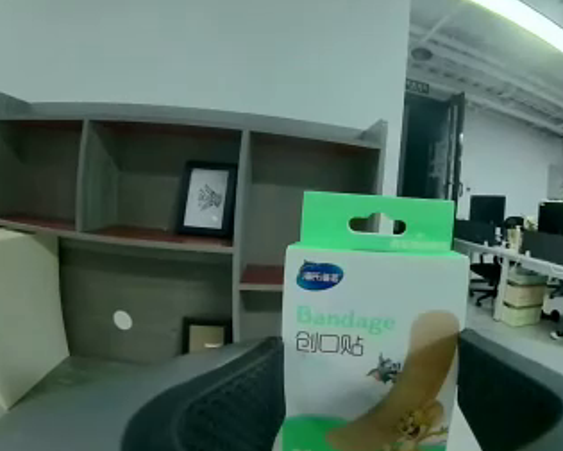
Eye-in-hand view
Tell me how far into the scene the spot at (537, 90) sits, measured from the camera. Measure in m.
roughly 1.986 m
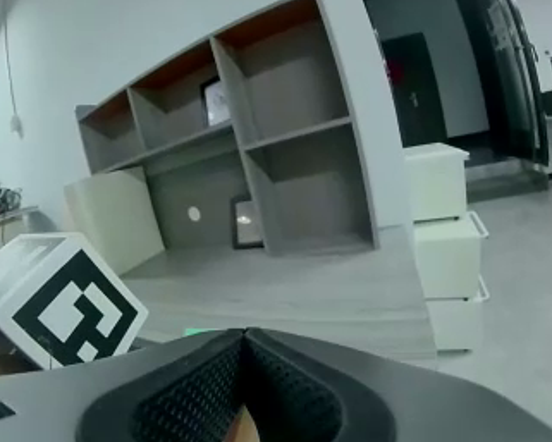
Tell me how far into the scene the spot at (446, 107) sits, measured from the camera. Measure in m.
roughly 3.465 m
